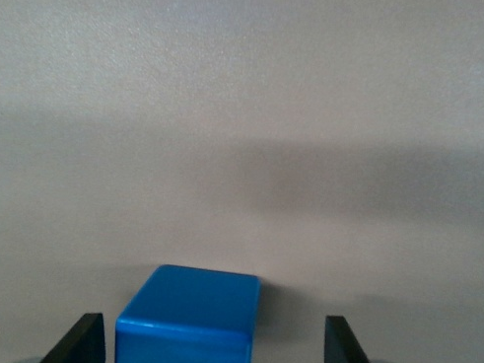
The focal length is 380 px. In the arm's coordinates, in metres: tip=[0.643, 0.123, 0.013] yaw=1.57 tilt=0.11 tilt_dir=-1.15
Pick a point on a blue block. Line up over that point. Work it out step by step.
Blue block: pixel (185, 343)
Spot straight below the gripper: (218, 325)
Offset right in the image: about -0.006 m
Offset up in the image: about 0.012 m (as if seen from straight overhead; perspective puts the point's pixel below the landing spot)
Image right, in the arm's axes = (cos(yaw), sin(yaw)) = (cos(1.57), sin(1.57)) = (0.001, 1.000)
Image up, in the arm's axes = (-sin(yaw), cos(yaw)) = (-1.000, 0.001)
Move = offset right * image right + offset up * image up = -0.006 * (0.001, 1.000) + 0.012 * (-1.000, 0.001) = (-0.012, -0.006) m
New position = tip + move = (0.643, 0.123) + (-0.012, -0.006) = (0.631, 0.117) m
Length of the move = sqrt((-0.012)^2 + (-0.006)^2) = 0.013 m
Lined up before the move (within 0.02 m)? 0.013 < 0.02, so yes
